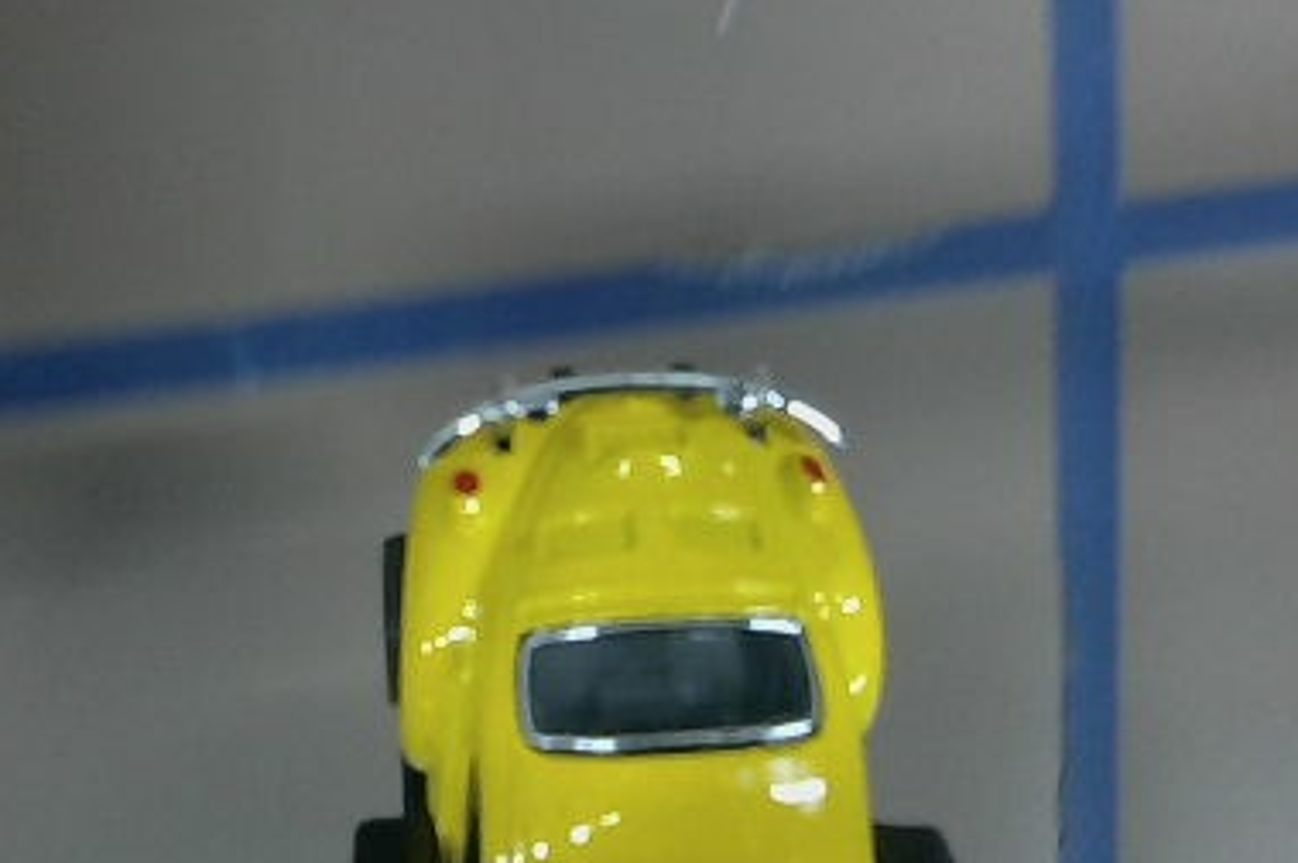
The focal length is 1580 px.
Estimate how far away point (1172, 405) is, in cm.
22.7
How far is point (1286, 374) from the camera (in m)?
0.23
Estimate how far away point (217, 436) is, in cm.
20.7
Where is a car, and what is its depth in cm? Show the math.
Location: (635, 611)
Edges: (409, 768), (864, 768)
Apparent size = 864 − 409 = 455 px
True size ≈ 4.2 cm
Depth = focal length × true size / apparent size = 1580 × 4.2 / 455 = 14.6 cm
